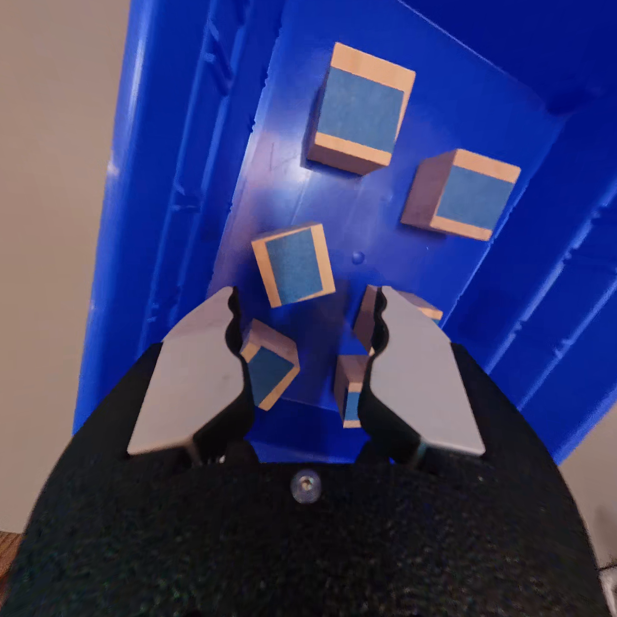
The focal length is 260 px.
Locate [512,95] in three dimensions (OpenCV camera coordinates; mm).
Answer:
(125, -131, 159)

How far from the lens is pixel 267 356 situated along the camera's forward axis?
0.16 meters

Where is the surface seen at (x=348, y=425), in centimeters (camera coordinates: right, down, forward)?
(2.9, 8.6, 18.9)

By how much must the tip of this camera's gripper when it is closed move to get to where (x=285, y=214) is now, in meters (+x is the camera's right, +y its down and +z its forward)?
(-0.015, -0.051, 0.028)

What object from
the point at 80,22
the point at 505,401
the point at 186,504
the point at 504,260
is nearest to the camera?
the point at 186,504

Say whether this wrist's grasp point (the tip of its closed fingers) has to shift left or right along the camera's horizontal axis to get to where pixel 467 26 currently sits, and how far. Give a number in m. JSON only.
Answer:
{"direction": "right", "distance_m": 0.084}

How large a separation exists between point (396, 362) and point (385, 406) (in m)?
0.02

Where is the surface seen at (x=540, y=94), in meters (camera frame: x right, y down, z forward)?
(0.143, -0.132, 0.160)

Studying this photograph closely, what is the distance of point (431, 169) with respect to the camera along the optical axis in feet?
0.50

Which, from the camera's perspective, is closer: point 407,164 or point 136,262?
point 136,262

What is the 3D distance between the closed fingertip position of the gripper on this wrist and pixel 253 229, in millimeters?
62

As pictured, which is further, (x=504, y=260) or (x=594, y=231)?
(x=504, y=260)

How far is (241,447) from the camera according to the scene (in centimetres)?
5.8

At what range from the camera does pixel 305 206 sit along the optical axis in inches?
6.70

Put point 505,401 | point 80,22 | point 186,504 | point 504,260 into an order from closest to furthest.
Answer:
point 186,504 < point 505,401 < point 80,22 < point 504,260

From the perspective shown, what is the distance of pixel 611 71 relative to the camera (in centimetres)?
13.2

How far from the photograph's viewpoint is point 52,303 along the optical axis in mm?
175

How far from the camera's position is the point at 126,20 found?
0.13 meters

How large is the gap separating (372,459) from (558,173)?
0.21 m

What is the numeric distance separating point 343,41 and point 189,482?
20.5cm

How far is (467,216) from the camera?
14.3 centimetres

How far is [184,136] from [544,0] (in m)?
0.17

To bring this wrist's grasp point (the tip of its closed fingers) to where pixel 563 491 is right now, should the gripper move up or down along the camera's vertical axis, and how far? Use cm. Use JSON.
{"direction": "down", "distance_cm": 4.7}

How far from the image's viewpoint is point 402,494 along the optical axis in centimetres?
4.8

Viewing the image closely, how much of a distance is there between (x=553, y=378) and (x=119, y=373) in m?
0.21

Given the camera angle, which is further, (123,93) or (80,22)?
(80,22)

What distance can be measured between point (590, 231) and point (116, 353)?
234 mm
